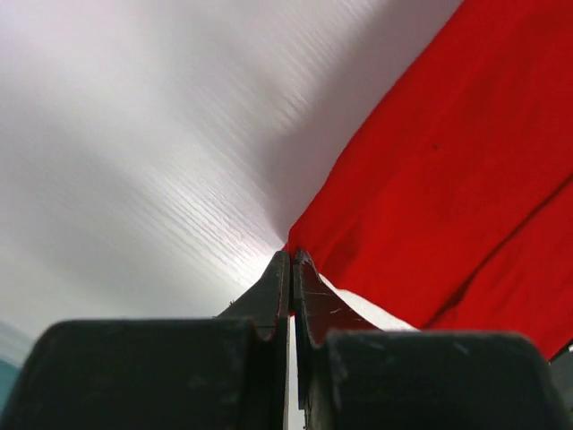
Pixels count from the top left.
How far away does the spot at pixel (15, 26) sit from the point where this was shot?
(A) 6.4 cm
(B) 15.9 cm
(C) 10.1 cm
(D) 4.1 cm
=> (B) 15.9 cm
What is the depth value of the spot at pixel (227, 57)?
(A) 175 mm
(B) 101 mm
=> (A) 175 mm
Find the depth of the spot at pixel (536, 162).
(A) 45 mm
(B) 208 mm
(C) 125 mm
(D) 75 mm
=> (B) 208 mm
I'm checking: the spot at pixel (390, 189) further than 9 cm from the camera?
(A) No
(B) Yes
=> (B) Yes
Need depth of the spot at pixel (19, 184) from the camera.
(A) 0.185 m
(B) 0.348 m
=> (A) 0.185 m
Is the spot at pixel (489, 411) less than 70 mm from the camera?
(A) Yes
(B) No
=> (A) Yes
